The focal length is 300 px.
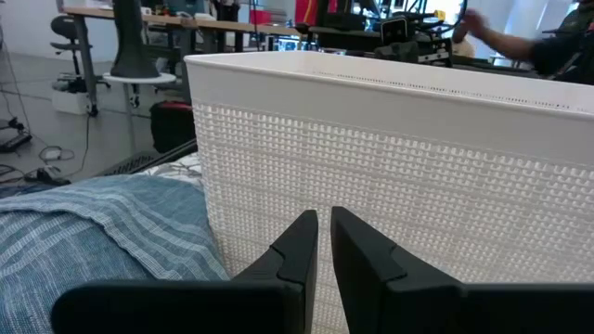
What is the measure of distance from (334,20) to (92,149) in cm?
217.2

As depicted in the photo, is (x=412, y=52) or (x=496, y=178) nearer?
(x=496, y=178)

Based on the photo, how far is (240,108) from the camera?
17.6cm

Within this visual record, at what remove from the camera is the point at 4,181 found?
1802mm

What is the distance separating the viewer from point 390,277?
5.9cm

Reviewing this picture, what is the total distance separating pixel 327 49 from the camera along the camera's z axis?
46.63 inches

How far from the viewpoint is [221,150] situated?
0.194m

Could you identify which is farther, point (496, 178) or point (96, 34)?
point (96, 34)

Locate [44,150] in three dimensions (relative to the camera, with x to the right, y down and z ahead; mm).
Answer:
(-1916, -144, 2230)

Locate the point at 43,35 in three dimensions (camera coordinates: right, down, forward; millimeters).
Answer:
(-3536, -1852, 4105)

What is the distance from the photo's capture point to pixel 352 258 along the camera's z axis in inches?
3.14

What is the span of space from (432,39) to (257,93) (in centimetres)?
48.0

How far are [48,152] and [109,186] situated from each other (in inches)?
102.97

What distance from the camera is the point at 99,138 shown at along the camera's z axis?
2.556 metres

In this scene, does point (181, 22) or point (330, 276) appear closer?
point (330, 276)

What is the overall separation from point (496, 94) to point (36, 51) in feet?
18.559

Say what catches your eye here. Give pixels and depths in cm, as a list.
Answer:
- striped cloth [102,223]: 17.8 cm

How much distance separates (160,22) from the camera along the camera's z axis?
101.94 inches
